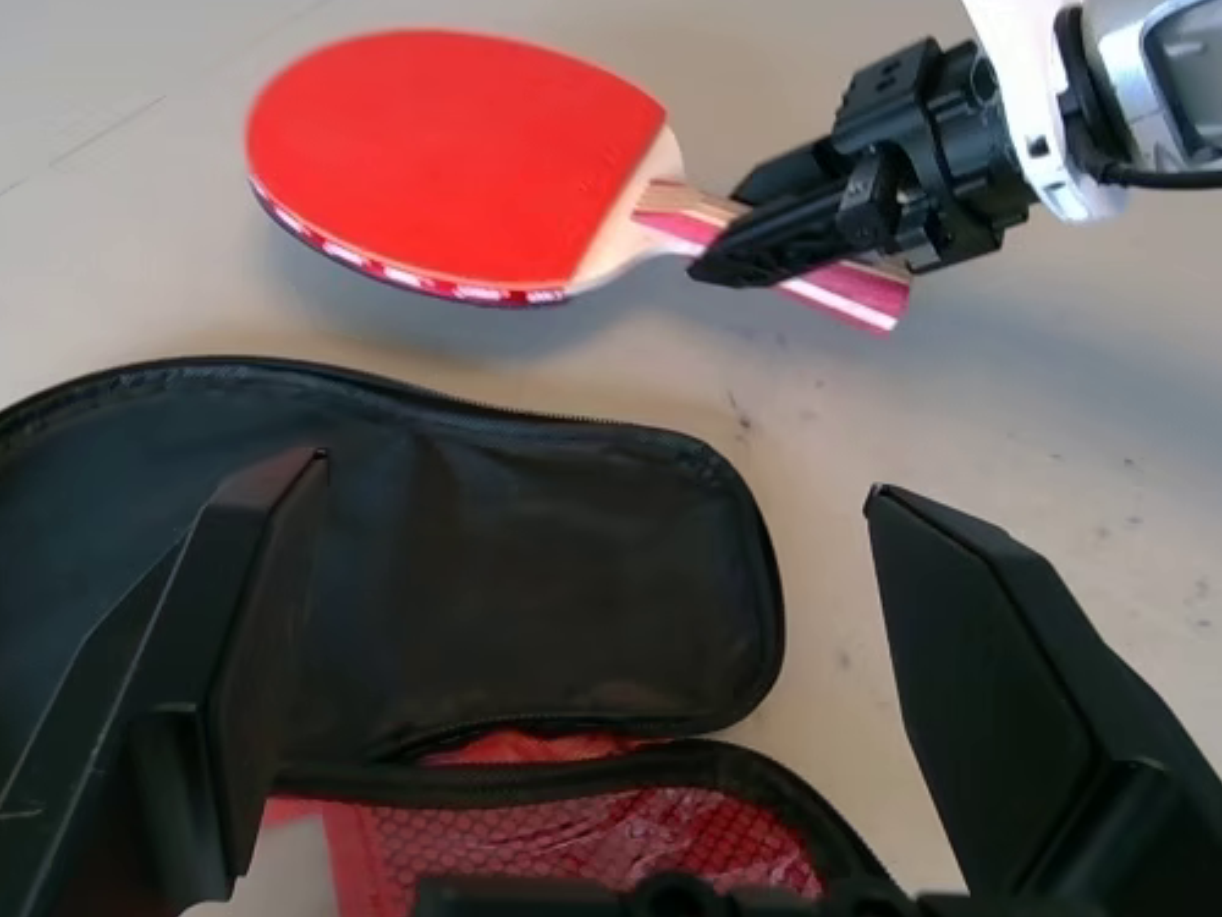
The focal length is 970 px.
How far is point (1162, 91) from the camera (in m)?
0.249
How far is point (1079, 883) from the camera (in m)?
0.083
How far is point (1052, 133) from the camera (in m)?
0.261
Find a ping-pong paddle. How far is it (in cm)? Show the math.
Location: (472, 167)
Edges: (252, 108), (720, 232)
Size in pixels = √((720 − 252)² + (232 − 108)²) = 484 px
Physical size ≈ 19.3 cm
Distance from the camera = focal length × physical size / size in pixels = 970 × 19.3 / 484 = 38.7 cm
